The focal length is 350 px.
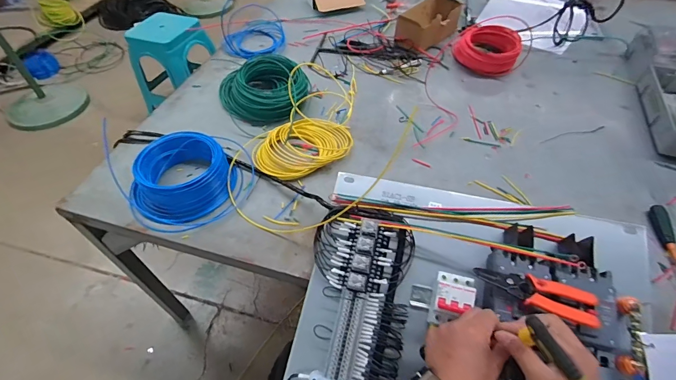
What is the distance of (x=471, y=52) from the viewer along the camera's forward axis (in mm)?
1004

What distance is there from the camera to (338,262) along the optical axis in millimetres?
594

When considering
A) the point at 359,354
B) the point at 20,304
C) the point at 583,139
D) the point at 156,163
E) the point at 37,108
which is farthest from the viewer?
the point at 37,108

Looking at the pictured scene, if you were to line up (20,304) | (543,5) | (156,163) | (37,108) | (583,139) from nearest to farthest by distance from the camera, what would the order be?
(156,163) → (583,139) → (543,5) → (20,304) → (37,108)

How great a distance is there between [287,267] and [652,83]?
1.024 metres

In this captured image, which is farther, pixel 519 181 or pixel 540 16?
pixel 540 16

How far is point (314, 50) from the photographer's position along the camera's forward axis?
111.3cm

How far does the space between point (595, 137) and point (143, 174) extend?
3.268 ft

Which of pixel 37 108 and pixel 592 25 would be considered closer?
pixel 592 25

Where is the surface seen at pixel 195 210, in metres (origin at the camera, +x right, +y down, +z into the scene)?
(-0.288, 0.041, 0.712)

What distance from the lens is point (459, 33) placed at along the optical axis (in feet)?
3.779

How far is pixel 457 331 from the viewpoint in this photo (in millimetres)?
442

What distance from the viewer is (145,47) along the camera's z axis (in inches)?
63.62

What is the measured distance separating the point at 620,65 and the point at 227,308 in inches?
58.20

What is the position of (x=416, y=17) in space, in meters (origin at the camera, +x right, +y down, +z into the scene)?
(0.248, -0.549, 1.122)

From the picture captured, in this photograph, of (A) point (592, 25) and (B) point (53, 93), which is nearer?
(A) point (592, 25)

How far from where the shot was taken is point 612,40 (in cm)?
107.4

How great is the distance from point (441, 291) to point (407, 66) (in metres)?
0.714

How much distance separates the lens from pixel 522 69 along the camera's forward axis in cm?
100.5

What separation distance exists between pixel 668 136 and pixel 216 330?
52.56 inches

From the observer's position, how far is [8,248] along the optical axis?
54.12 inches

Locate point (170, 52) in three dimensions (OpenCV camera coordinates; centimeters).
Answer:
(-77.4, -63.3, 163.0)

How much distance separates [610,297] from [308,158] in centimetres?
56.7
